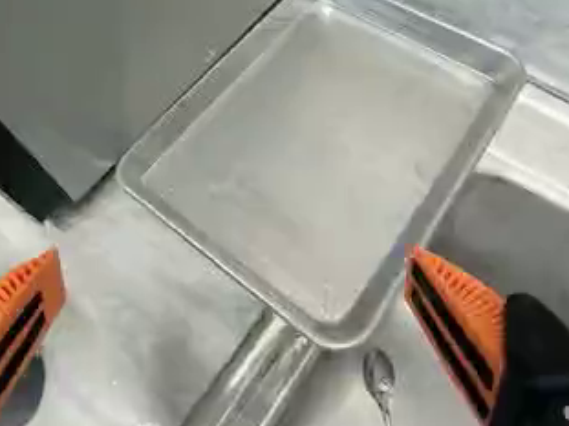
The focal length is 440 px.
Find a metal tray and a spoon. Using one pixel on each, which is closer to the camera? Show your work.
Metal tray: at (321, 149), depth ≈ 39.3 cm
Spoon: at (379, 368), depth ≈ 48.9 cm
Comparison: 39.3 < 48.9
Closer to the camera: metal tray
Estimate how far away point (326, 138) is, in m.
0.398
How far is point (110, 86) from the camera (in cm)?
30.2
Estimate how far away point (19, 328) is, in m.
0.147
